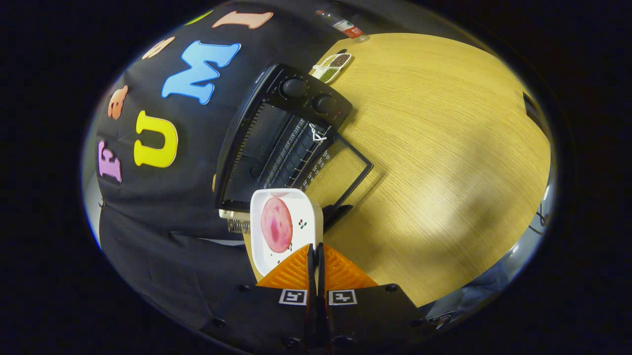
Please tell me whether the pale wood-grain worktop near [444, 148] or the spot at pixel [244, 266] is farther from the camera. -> The spot at pixel [244, 266].
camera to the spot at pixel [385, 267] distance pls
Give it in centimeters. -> 19.9 centimeters.
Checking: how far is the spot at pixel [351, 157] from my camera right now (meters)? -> 0.289 meters.
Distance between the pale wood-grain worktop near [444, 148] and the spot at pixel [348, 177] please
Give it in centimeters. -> 17.2 centimeters.
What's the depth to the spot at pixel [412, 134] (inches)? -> 8.1 inches.
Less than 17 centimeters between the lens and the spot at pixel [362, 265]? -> No.
